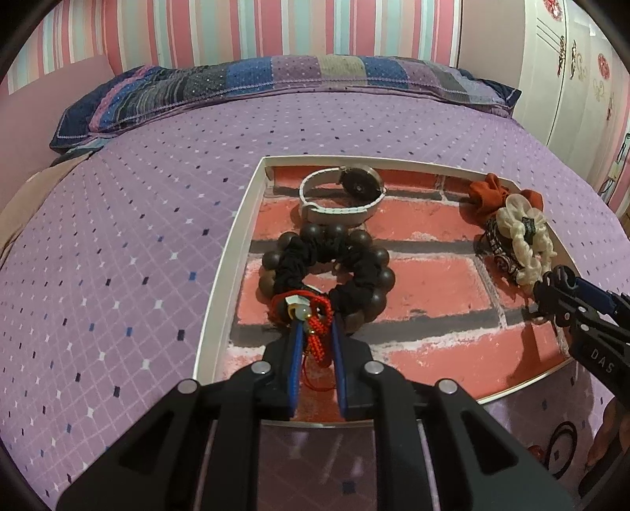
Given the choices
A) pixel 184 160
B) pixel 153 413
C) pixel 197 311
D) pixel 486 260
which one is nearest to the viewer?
pixel 153 413

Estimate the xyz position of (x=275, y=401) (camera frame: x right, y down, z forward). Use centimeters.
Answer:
(-1.2, 4.3, 6.3)

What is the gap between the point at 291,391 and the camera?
0.219 ft

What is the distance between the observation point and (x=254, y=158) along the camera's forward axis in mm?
316

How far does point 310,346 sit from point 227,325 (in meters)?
0.061

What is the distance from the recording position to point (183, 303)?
166 mm

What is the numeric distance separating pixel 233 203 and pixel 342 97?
609 mm

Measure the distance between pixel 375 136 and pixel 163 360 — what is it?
427mm

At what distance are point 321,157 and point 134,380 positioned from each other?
26.9 centimetres

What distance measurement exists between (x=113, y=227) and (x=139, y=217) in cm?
4.6

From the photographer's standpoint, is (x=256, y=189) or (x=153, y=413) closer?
(x=153, y=413)

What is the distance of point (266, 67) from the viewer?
636 millimetres

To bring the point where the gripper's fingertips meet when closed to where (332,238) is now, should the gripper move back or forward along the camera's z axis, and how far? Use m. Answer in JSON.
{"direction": "forward", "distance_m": 0.048}

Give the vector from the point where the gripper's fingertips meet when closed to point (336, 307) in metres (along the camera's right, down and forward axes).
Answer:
(0.012, -0.007, 0.003)

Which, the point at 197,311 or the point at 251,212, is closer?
the point at 197,311

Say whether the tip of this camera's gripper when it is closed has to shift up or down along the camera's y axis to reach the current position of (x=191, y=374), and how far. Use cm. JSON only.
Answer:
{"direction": "down", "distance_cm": 4.1}

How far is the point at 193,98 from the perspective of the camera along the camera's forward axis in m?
0.638

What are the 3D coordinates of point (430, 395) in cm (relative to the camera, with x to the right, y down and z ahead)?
(3.7, 4.4, 6.2)

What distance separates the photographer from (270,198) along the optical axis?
0.245m

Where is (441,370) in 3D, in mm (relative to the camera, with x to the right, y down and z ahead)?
(81, 73, 130)

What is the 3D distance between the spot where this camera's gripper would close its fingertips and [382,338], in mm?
50

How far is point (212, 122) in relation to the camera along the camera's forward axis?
0.493 m

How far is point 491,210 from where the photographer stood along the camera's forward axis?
0.203 m

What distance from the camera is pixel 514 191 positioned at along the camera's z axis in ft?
0.789

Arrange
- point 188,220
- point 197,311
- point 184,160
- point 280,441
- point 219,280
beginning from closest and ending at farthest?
point 280,441 → point 219,280 → point 197,311 → point 188,220 → point 184,160

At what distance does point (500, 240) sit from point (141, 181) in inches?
19.34

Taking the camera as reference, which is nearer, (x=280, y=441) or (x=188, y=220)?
(x=280, y=441)
